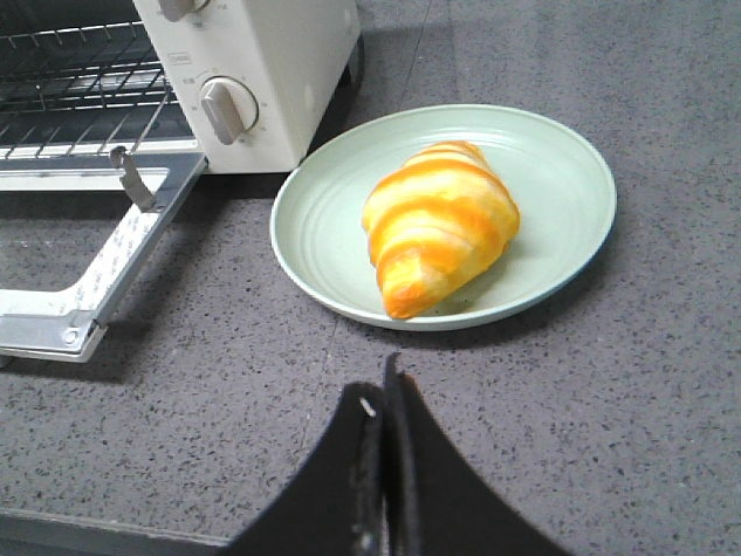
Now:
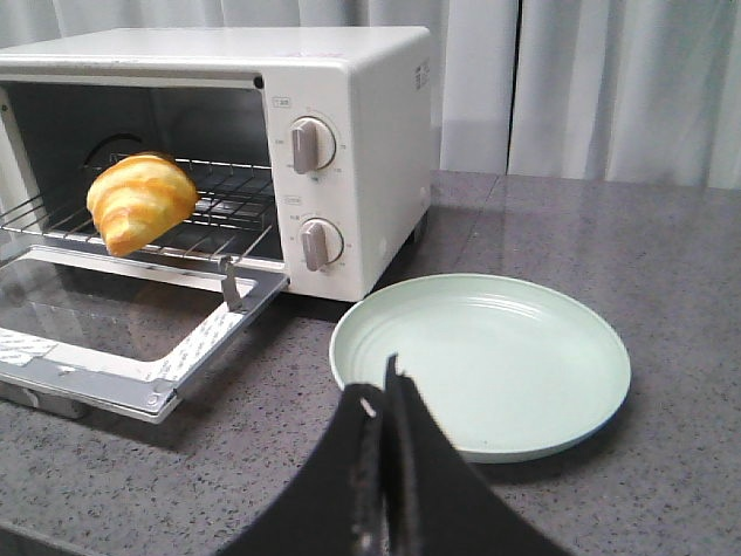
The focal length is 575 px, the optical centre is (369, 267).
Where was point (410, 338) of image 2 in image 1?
[360, 200]
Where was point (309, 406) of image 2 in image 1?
[261, 302]
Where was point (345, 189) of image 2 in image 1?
[242, 30]
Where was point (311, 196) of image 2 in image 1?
[200, 48]
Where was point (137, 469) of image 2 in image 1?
[80, 412]
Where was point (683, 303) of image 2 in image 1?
[662, 96]
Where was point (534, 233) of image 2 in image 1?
[486, 44]
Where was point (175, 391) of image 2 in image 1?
[95, 322]
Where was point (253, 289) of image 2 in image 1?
[167, 179]
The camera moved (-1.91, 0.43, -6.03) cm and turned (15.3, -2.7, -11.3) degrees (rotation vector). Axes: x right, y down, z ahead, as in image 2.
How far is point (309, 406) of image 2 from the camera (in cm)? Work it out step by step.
Match in image 1: (261, 302)
Lens distortion: small
Without the rotation = (261, 302) rotated by (-15.3, 2.7, 11.3) degrees = (264, 440)
Shift in x = 264 - 309 = -45 px
Pixels from centre = 264 - 369 = -105 px
Depth = (focal length × move right - pixels from centre × move ahead) / shift = (575 × (-1.91) - (-105) × (-6.03)) / (-45) = (-1098.25 - 633.15) / (-45) = -1731.4 / (-45) = 38.5 cm
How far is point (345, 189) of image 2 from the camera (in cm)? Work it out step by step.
Match in image 1: (242, 30)
Lens distortion: small
Without the rotation = (242, 30) rotated by (-15.3, 2.7, 11.3) degrees = (309, 180)
Shift in x = 309 - 345 = -36 px
Pixels from centre = 309 - 369 = -60 px
Depth = (focal length × move right - pixels from centre × move ahead) / shift = (575 × (-1.91) - (-60) × (-6.03)) / (-36) = (-1098.25 - 361.8) / (-36) = -1460.05 / (-36) = 40.6 cm
